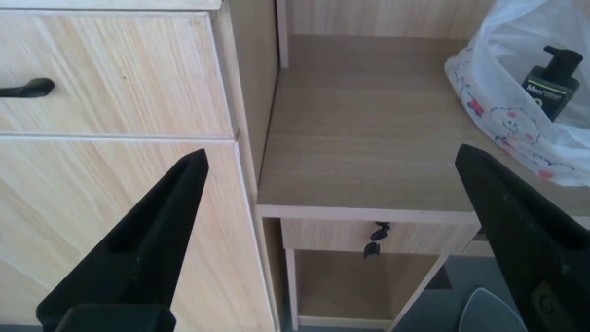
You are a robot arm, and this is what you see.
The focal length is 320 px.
Input: distance from camera to the point at 395,69?
A: 354 mm
B: 634 mm
Output: B
Input: What depth would a depth sensor at the camera report for the point at 96,129?
A: 174 mm
B: 246 mm
C: 349 mm
Output: C
Input: What distance is the point at 427,239 from the camera at?
A: 902 mm
B: 494 mm
Output: B
Input: Going by depth from the camera, is the point at 413,18 the nearer one relative to the point at 313,297?
A: No
B: Yes
Output: B
Input: Please report how much more distance separates the camera from the point at 579,116 than from the point at 532,105.
A: 93 mm
B: 25 mm
C: 48 mm
D: 13 mm
Output: A
Input: I need the actual distance from the point at 532,105 to the point at 395,69, not the on-screen one.
A: 265 mm
B: 147 mm
Output: A
Input: Let me check the distance from the point at 313,297 to the point at 413,18.
A: 749 mm
B: 1423 mm
Output: A
